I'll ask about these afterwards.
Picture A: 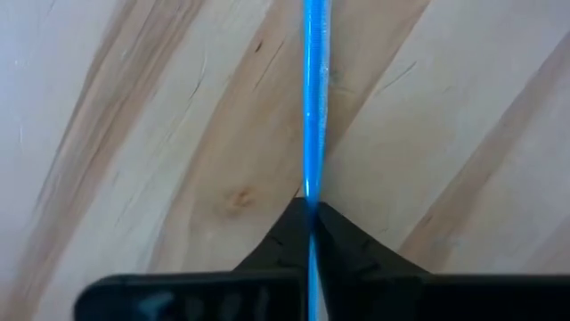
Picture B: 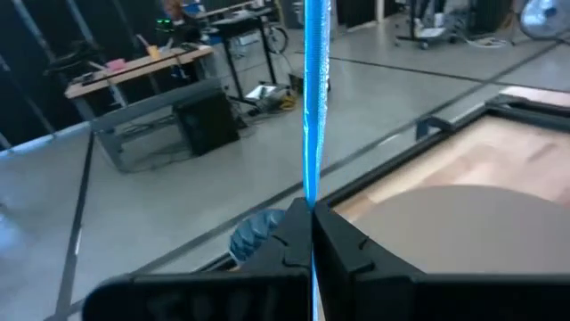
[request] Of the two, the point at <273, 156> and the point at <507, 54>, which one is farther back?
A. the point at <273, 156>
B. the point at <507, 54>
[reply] B
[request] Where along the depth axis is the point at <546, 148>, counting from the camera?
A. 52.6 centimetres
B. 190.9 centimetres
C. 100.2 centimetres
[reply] A
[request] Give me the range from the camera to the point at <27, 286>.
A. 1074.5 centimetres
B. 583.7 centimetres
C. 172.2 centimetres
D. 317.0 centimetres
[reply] C
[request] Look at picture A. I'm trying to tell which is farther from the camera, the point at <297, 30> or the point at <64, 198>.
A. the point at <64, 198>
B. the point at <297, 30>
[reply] A
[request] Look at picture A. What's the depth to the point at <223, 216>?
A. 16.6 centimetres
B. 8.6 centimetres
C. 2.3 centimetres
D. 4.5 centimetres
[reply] B
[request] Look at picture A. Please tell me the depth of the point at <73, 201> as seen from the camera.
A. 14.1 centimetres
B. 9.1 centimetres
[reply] B
